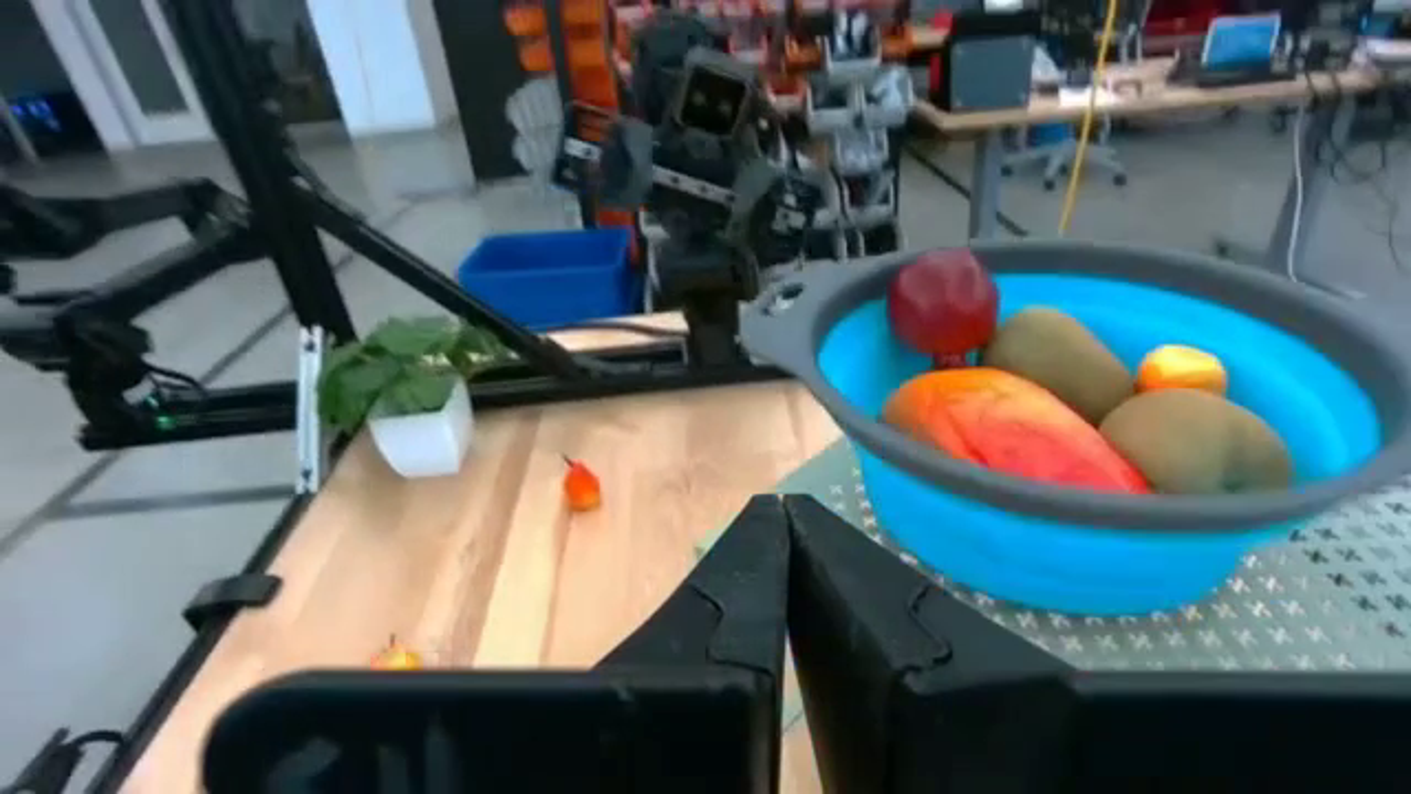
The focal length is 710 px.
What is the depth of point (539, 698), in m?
0.034
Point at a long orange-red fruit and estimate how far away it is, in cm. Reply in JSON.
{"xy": [1004, 426], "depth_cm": 25.4}
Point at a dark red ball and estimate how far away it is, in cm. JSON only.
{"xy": [946, 298], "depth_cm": 30.0}
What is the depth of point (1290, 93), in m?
2.054
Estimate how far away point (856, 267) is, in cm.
32.3
